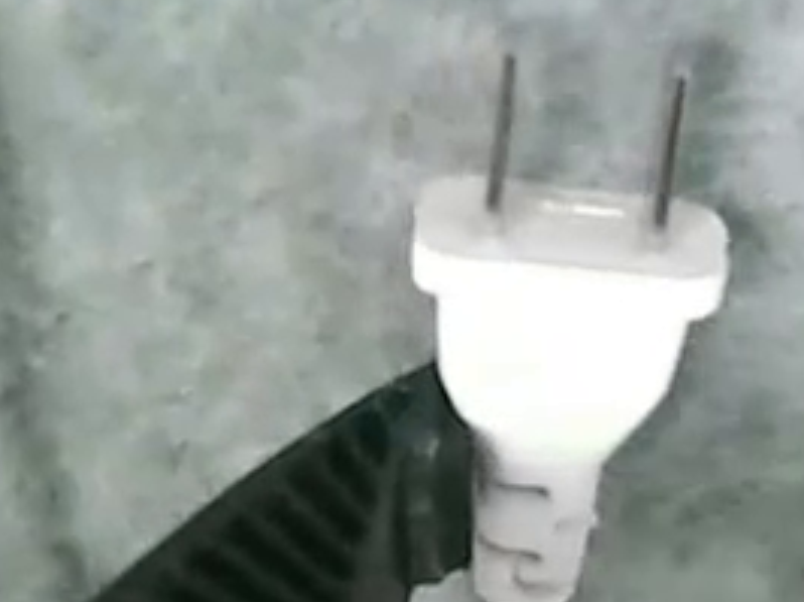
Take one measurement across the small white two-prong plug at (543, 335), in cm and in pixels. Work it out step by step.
Physical size ≈ 2.0 cm
Opposite edges: (436, 335), (687, 335)
Size in pixels = 687 − 436 = 251 px
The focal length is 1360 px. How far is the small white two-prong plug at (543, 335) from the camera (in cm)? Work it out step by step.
Distance = focal length × physical size ÷ size in pixels = 1360 × 2.0 ÷ 251 = 10.8 cm
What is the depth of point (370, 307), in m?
0.122
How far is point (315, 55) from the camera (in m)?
0.112
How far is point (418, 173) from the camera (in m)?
0.116
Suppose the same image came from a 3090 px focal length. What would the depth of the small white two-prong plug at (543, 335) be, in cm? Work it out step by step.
Distance = focal length × physical size ÷ size in pixels = 3090 × 2.0 ÷ 251 = 24.6 cm
